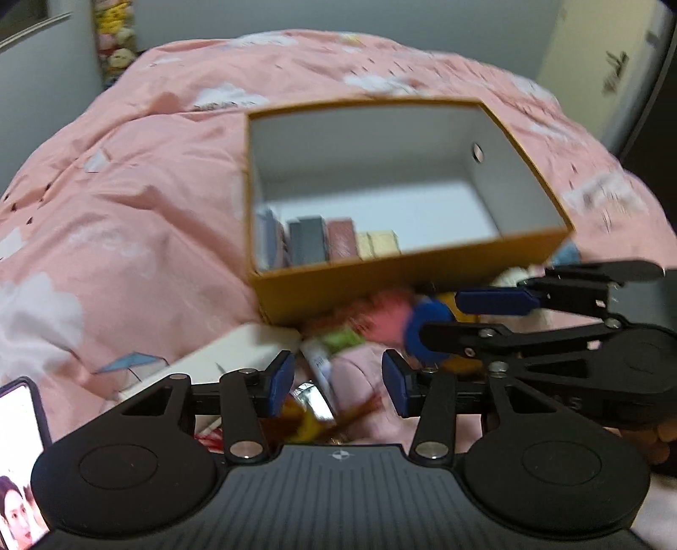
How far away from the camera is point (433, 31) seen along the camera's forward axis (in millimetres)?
1573

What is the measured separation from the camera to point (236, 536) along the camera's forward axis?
0.122 ft

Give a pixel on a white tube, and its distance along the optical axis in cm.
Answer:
(320, 363), 25.7 cm

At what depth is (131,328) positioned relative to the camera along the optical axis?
0.625 feet

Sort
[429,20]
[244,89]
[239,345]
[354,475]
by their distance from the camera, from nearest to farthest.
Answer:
[354,475] → [239,345] → [244,89] → [429,20]

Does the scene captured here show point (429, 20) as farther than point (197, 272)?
Yes

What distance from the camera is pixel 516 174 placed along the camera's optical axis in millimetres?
310

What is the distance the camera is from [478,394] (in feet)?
0.286

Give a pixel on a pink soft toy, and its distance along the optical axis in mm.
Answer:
(387, 316), 249 mm

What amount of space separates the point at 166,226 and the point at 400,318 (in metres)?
0.217

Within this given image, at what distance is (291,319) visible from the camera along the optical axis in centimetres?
27.7

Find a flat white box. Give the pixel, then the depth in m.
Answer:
(229, 358), 0.230 m

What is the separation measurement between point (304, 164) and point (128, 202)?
0.229 metres

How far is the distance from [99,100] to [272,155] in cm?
65.6

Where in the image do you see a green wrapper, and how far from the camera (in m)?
[342, 338], 0.248 m

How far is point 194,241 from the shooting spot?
270 mm

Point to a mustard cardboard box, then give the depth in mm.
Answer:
(381, 282), 251 mm

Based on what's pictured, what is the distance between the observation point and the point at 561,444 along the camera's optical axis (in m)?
0.051

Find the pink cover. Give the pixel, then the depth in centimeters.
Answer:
(126, 191), 22.6 centimeters

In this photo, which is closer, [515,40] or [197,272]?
[197,272]

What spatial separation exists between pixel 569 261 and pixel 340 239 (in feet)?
0.831

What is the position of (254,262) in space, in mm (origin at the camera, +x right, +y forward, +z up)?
(-62, 222, 15)

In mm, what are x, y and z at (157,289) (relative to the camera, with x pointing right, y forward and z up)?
(-143, 218, -6)
